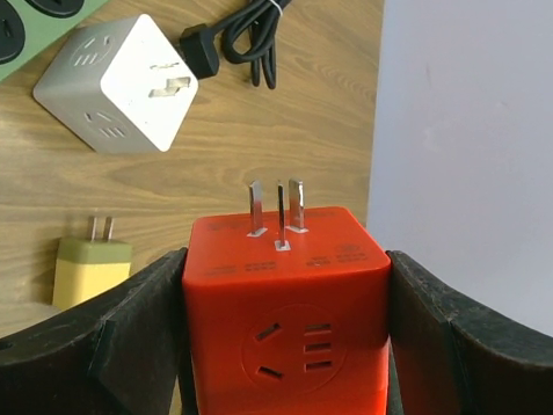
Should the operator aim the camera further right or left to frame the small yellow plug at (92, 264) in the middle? Left
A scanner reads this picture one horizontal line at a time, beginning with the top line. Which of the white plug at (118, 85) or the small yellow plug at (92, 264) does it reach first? The white plug
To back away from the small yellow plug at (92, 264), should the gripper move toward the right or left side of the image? Right
